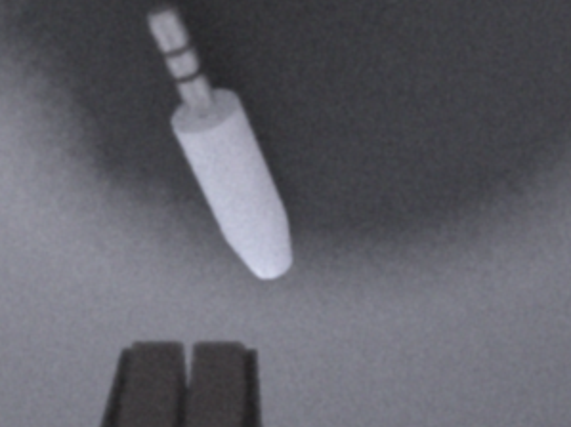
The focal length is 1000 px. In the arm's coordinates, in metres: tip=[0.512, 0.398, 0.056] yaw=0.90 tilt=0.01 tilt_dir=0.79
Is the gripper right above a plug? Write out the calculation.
Plug: pixel (224, 153)
Where the gripper would land: (212, 200)
Gap right in the image: about 0.002 m
Gap up in the image: about 0.015 m
Image right, in the arm's axes = (cos(yaw), sin(yaw)) = (cos(0.90), sin(0.90)) = (0.622, 0.783)
Image up, in the arm's axes = (-sin(yaw), cos(yaw)) = (-0.783, 0.622)
Move = gap right * image right + gap up * image up = 0.002 * (0.622, 0.783) + 0.015 * (-0.783, 0.622) = (-0.011, 0.011) m
Target = tip + move = (0.512, 0.398) + (-0.011, 0.011) = (0.501, 0.409) m
Distance to move = sqrt((-0.011)^2 + 0.011^2) = 0.016 m
Lined up (within 0.02 m)? 0.016 < 0.02, so yes
